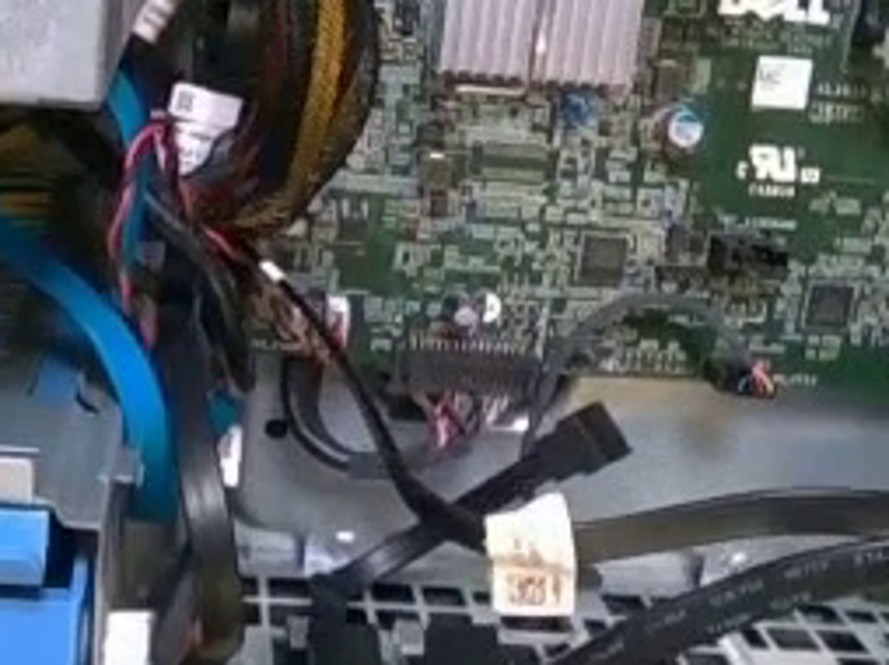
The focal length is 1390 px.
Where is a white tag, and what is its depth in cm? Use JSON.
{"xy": [526, 537], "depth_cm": 22.0}
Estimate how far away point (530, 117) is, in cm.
31.4
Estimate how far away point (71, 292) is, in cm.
23.1
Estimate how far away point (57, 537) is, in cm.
19.3
